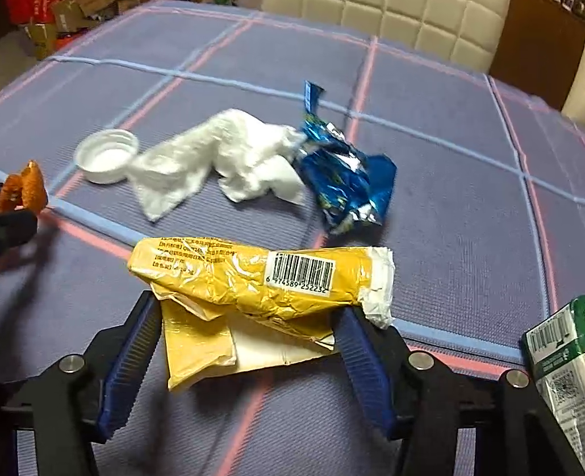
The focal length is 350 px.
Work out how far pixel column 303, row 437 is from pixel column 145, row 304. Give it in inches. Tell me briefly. Close to 3.1 inches.
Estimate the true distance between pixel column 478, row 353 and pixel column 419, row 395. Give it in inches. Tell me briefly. My estimate is 4.2 inches.
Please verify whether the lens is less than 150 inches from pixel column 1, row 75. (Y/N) Y
